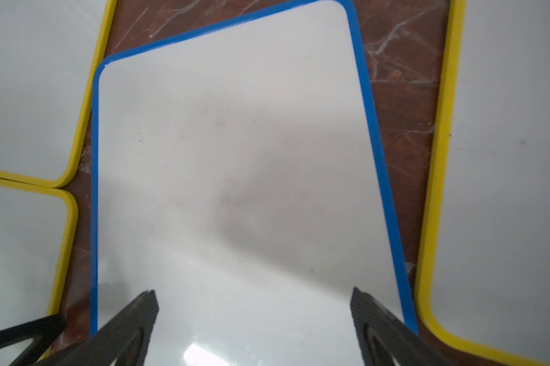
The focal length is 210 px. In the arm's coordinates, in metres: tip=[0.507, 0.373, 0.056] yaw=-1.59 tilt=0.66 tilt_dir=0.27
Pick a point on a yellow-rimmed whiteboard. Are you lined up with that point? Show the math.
Yellow-rimmed whiteboard: pixel (486, 272)
Where the gripper would land, going straight down: (267, 278)
Offset right in the picture: about 0.118 m
Offset up in the picture: about 0.010 m
Picture right, in the arm's axes = (cos(yaw), sin(yaw)) = (cos(-1.59), sin(-1.59)) = (-0.019, -1.000)
Picture up, in the arm's axes = (-sin(yaw), cos(yaw)) = (1.000, -0.019)
Move = offset right * picture right + offset up * picture up = 0.118 * (-0.019, -1.000) + 0.010 * (1.000, -0.019) = (0.008, -0.118) m
Target = tip + move = (0.507, 0.373) + (0.008, -0.118) = (0.515, 0.255) m
Length of the move = sqrt(0.008^2 + (-0.118)^2) = 0.118 m
Lined up (within 0.02 m)? 0.118 >= 0.02, so no
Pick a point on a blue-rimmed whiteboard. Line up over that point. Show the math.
Blue-rimmed whiteboard: pixel (244, 217)
Where the gripper would land, going straight down: (267, 278)
Offset right in the picture: about -0.016 m
Offset up in the picture: about 0.036 m
Picture right, in the arm's axes = (cos(yaw), sin(yaw)) = (cos(-1.59), sin(-1.59)) = (-0.019, -1.000)
Picture up, in the arm's axes = (-sin(yaw), cos(yaw)) = (1.000, -0.019)
Move = offset right * picture right + offset up * picture up = -0.016 * (-0.019, -1.000) + 0.036 * (1.000, -0.019) = (0.036, 0.015) m
Target = tip + move = (0.507, 0.373) + (0.036, 0.015) = (0.543, 0.388) m
Length of the move = sqrt(0.036^2 + 0.015^2) = 0.039 m
Lined up to begin with (within 0.02 m)? 0.039 >= 0.02, so no
